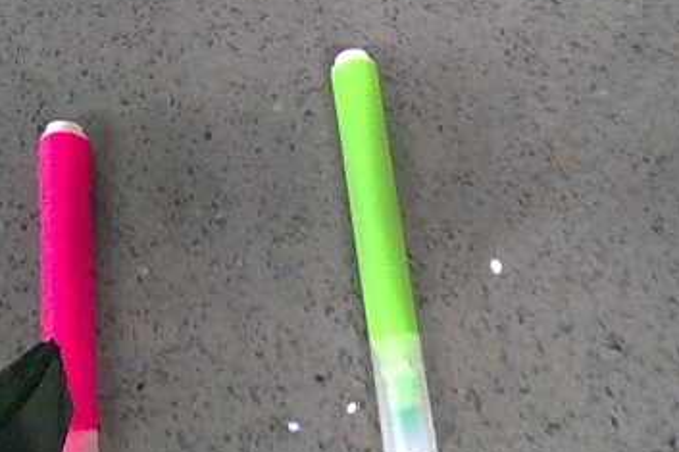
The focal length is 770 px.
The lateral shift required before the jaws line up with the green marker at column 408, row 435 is 0.8 in right.
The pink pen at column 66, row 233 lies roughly 6.1 in from the fingertips.
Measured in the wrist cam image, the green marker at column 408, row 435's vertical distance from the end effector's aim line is 3.8 in down.
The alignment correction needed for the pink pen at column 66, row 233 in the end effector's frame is 3.2 in left and 2.2 in down.
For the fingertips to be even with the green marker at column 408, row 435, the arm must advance 3.1 in.
